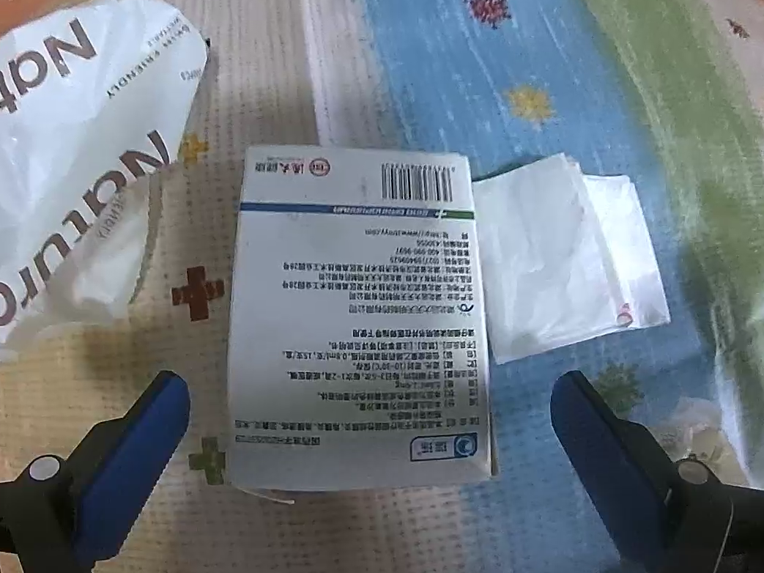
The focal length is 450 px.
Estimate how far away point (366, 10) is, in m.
0.188
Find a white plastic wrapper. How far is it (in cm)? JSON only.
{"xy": [6, 204], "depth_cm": 9.8}
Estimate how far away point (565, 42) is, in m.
0.187
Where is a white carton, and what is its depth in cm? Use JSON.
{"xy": [356, 336], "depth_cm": 11.7}
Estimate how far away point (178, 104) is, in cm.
13.4
